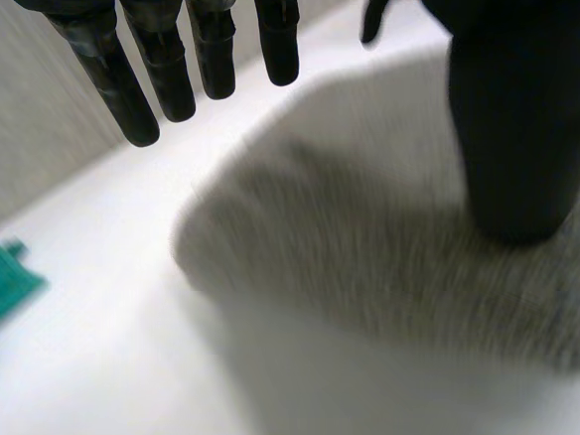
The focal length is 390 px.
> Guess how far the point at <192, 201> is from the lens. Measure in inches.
approximately 13.0 in
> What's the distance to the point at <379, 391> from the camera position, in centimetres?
approximately 14.9 cm
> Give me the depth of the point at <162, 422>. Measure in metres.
approximately 0.170 m
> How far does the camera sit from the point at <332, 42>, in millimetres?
approximately 563 mm
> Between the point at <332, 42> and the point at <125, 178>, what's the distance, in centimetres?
approximately 34.6 cm
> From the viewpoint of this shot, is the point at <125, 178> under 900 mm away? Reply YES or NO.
YES
